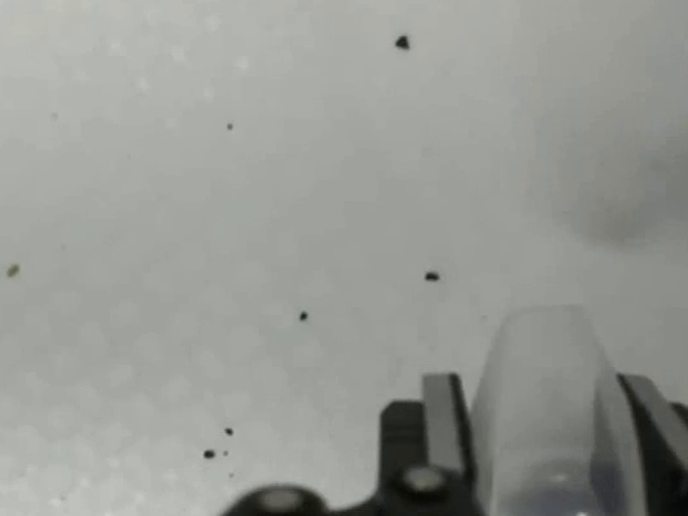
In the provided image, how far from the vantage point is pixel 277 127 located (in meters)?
0.229

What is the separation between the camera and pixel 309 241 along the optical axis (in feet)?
0.759

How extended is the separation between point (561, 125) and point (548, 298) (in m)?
0.039

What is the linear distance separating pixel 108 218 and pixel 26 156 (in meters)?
0.026

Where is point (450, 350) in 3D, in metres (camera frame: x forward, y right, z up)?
(0.227, 0.026, -0.022)

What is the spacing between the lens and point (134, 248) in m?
0.243

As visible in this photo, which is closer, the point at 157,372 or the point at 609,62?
the point at 609,62

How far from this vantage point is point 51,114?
0.242m

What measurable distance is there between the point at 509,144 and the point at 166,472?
0.124 meters

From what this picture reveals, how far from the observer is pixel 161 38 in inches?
9.13

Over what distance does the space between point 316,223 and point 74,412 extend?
0.284ft

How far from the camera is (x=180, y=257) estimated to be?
0.787 ft

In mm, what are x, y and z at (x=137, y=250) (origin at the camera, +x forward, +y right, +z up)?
(242, -52, 2)

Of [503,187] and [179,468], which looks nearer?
[503,187]

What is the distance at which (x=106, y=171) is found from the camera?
24.1 cm

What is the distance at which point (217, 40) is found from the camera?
0.751 ft

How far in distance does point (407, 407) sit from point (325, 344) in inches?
2.99

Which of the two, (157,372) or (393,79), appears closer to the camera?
(393,79)

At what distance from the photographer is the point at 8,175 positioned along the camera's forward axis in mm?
248

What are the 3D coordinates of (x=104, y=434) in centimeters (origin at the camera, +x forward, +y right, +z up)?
(25.4, -6.5, -4.8)

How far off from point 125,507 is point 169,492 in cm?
1.5
